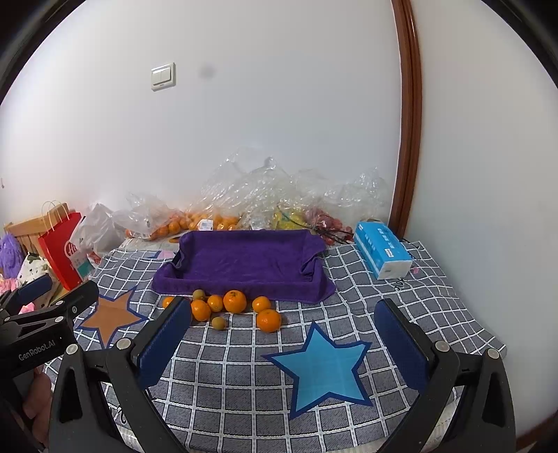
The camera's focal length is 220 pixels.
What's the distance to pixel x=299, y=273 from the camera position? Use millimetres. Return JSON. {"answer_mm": 461}
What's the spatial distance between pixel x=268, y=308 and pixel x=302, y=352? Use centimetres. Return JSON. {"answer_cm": 9.7}
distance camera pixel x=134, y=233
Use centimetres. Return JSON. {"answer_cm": 56.2}
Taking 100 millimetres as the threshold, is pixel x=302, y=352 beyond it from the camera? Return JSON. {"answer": true}
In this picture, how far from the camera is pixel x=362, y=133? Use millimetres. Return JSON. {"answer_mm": 597}
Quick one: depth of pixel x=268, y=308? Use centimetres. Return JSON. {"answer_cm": 35.6}
